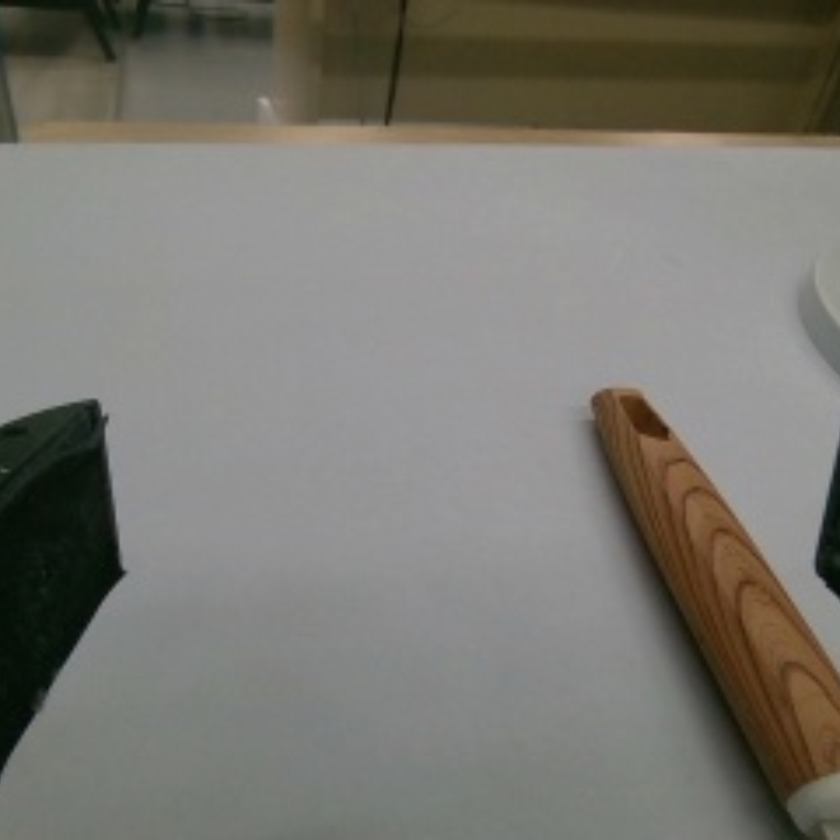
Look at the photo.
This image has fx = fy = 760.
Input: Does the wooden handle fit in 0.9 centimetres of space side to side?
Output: No
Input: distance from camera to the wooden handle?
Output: 15.1 centimetres
